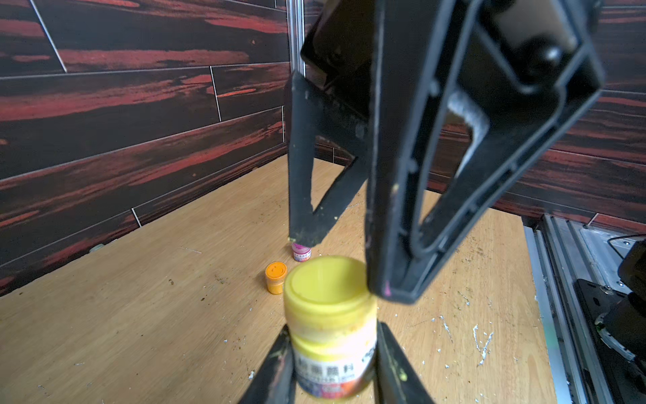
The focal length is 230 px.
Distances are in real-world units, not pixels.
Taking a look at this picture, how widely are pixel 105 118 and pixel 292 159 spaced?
0.453 m

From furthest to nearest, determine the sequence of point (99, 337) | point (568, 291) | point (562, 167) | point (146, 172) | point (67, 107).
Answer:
point (562, 167), point (146, 172), point (568, 291), point (67, 107), point (99, 337)

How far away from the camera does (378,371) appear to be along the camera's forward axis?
0.257ft

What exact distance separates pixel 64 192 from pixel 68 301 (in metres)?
0.157

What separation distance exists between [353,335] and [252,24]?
67.1 centimetres

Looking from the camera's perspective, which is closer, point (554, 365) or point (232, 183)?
point (554, 365)

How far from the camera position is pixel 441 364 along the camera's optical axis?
28.1 centimetres

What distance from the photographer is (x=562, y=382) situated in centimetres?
27.4

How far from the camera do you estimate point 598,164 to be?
46.7 centimetres

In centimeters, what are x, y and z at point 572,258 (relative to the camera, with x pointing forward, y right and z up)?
(43.3, 46.3, -9.7)

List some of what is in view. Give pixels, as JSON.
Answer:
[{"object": "small pink paint jar", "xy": [301, 253]}, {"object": "round yellow lid", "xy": [328, 290]}]

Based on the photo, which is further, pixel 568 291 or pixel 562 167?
pixel 562 167

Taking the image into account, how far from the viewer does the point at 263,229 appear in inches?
18.27

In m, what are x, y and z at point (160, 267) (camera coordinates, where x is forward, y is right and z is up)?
(0.377, -0.285, -0.099)

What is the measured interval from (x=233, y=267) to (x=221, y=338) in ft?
0.372

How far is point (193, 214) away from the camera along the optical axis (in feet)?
1.611

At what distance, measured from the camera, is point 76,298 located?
0.327 m

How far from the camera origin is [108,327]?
0.297 metres
